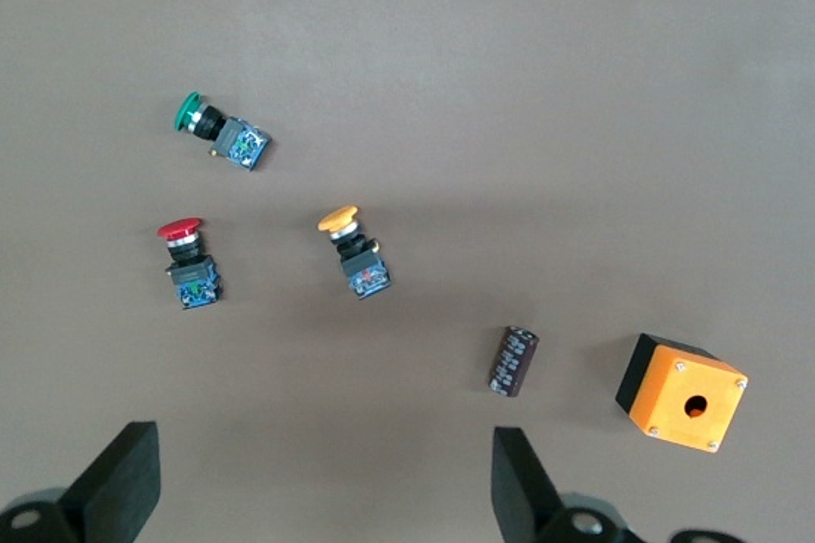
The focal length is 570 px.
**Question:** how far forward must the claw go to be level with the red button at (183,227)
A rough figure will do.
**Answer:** 14 in

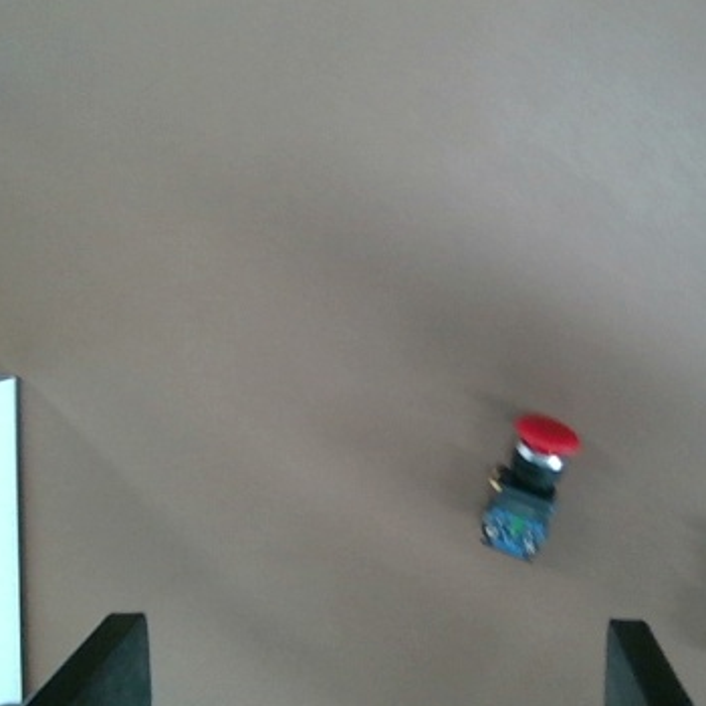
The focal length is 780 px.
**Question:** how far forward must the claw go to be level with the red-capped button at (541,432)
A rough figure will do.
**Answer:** 11 in

